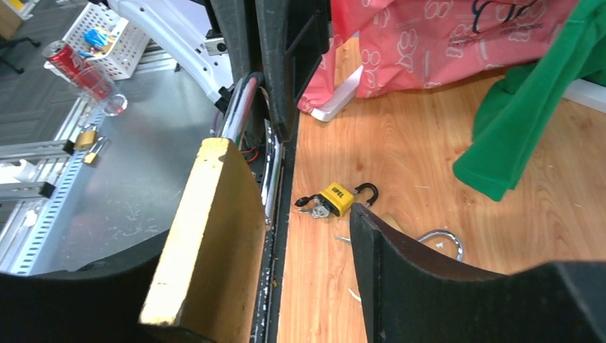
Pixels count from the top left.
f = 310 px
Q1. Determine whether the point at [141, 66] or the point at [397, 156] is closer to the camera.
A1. the point at [397, 156]

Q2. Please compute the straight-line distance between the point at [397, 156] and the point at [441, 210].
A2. 11.4 cm

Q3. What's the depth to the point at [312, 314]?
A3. 42.1 cm

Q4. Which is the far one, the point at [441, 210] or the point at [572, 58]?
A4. the point at [441, 210]

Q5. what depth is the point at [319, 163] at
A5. 54.3 cm

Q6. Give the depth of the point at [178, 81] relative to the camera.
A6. 75.0 cm

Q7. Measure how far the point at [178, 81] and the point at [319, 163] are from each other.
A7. 44.3 cm

